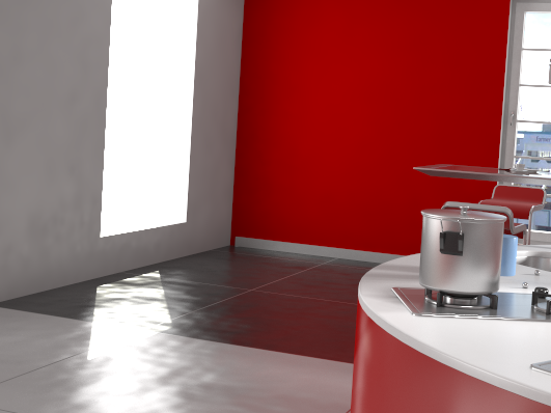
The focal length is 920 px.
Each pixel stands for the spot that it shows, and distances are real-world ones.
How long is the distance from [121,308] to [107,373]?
142cm

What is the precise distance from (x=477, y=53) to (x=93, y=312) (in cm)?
405

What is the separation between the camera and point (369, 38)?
819 centimetres

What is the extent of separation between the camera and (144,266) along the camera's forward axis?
24.5 feet

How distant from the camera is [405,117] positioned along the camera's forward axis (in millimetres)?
8114

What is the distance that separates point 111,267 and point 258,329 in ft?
6.25

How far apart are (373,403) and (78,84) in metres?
4.91

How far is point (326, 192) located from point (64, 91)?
2.96m

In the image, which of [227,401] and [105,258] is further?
[105,258]

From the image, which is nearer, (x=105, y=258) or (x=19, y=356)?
(x=19, y=356)

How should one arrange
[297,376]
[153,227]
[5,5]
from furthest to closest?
[153,227]
[5,5]
[297,376]

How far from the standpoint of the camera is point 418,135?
808 centimetres

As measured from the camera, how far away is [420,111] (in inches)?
317

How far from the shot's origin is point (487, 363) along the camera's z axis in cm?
155

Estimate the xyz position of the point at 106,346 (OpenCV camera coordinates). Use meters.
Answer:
(-0.89, 0.74, 4.96)

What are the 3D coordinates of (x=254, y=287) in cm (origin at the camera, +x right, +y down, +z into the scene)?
(-15, 59, 680)

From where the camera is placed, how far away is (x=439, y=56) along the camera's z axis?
795 centimetres

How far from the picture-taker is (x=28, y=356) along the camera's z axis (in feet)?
15.4

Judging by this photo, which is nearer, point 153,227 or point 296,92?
point 153,227

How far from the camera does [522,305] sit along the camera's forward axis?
2.05 m

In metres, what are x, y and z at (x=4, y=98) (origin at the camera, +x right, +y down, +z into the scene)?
(-1.66, -0.67, 5.72)

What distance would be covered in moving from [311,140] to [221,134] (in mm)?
834

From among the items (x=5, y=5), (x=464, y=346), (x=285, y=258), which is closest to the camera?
(x=464, y=346)
